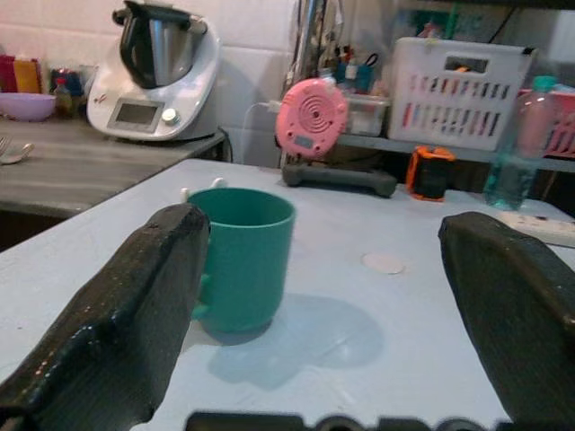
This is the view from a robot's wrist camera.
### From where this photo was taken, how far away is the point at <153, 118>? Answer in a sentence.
The distance between the lens and the point at <153, 118> is 841 mm.

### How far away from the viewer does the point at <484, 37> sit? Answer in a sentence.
The distance from the camera to the point at <484, 37> is 906 mm.

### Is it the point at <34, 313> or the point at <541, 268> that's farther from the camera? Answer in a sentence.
For the point at <34, 313> versus the point at <541, 268>, the deeper object is the point at <34, 313>.

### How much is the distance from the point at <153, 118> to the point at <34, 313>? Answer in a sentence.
The straight-line distance between the point at <153, 118> and the point at <34, 313> is 646 mm.

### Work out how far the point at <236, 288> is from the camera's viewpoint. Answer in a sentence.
Looking through the camera, the point at <236, 288> is about 241 mm away.

